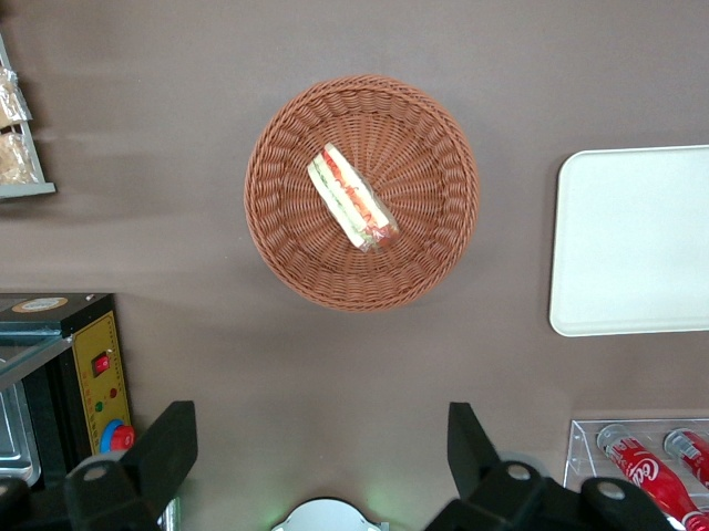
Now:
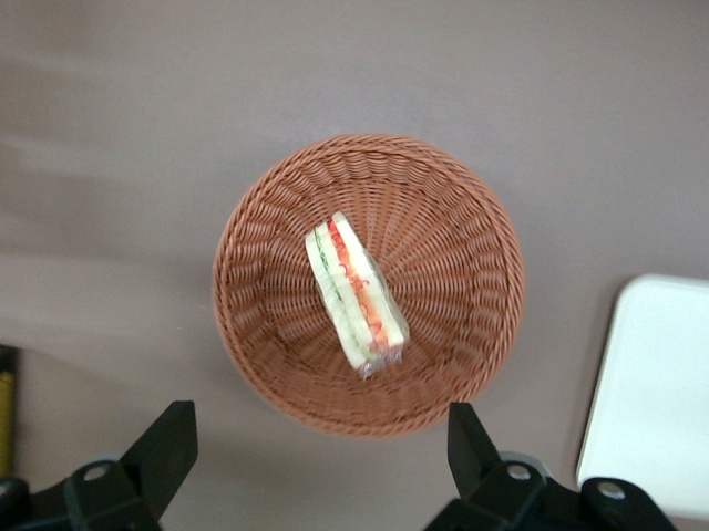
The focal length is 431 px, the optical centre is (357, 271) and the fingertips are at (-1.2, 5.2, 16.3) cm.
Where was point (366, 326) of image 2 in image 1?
[360, 218]
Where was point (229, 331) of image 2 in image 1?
[265, 247]
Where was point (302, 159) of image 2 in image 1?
[294, 107]
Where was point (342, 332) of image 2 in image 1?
[345, 225]
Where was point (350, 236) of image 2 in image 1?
[340, 158]
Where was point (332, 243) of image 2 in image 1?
[328, 167]
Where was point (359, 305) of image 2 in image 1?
[353, 205]
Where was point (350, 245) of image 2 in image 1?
[341, 165]
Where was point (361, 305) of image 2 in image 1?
[355, 205]
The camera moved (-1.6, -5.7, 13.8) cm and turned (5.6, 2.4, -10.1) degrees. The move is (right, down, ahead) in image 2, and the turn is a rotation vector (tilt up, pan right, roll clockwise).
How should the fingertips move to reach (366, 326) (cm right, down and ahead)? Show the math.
Same point in image 1: (360, 218)
Lens distortion: small
Corrected for the turn = (360, 218) rotated by (-5.6, -2.4, 10.1) degrees = (348, 260)
Disparity in y = 260 - 326 = -66 px
Pixels from centre = 260 - 271 = -11 px
Depth = (focal length * move down - pixels from centre * move ahead) / disparity = (431 * (-5.7) - (-11) * 13.8) / (-66) = (-2456.7 - (-151.8)) / (-66) = -2304.9 / (-66) = 34.9 cm
Right of the camera = (x - centre x) * depth / focal length = (366 - 357) * 34.9 / 431 = 0.7 cm
Down from the camera = (y - centre y) * depth / focal length = (326 - 271) * 34.9 / 431 = 4.5 cm
Offset = (right, down, depth) - fingertips = (0.7, 4.5, 34.9) - (-1.2, 5.2, 16.3) = (1.9, -0.7, 18.6) cm
Between the fingers? no
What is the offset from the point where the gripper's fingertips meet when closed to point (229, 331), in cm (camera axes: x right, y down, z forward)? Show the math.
Same point in image 1: (265, 247)
Lens distortion: small
Corrected for the turn = (265, 247) rotated by (-5.6, -2.4, 10.1) degrees = (248, 271)
Disparity in y = 271 - 331 = -60 px
Pixels from centre = 271 - 271 = 0 px
Depth = (focal length * move down - pixels from centre * move ahead) / disparity = (431 * (-5.7) - 0 * 13.8) / (-60) = (-2456.7 - 0) / (-60) = -2456.7 / (-60) = 40.9 cm
Right of the camera = (x - centre x) * depth / focal length = (229 - 357) * 40.9 / 431 = -12.1 cm
Down from the camera = (y - centre y) * depth / focal length = (331 - 271) * 40.9 / 431 = 5.7 cm
Offset = (right, down, depth) - fingertips = (-12.1, 5.7, 40.9) - (-1.2, 5.2, 16.3) = (-10.9, 0.5, 24.6) cm
Between the fingers? no
